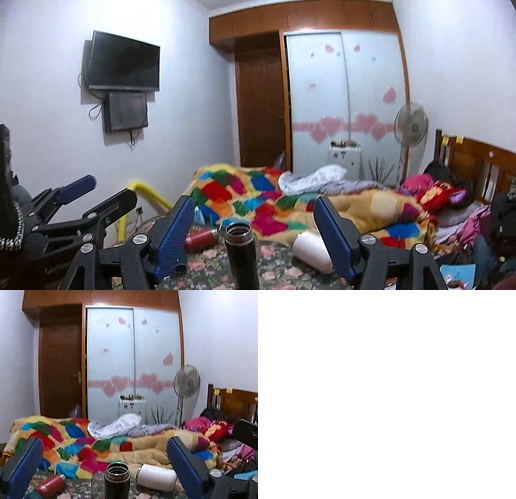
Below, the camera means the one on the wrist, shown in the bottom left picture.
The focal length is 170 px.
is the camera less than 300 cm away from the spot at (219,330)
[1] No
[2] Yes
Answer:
[2] Yes
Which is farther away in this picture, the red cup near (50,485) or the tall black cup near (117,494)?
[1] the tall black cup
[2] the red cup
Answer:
[2] the red cup
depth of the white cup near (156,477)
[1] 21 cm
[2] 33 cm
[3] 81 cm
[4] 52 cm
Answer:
[4] 52 cm
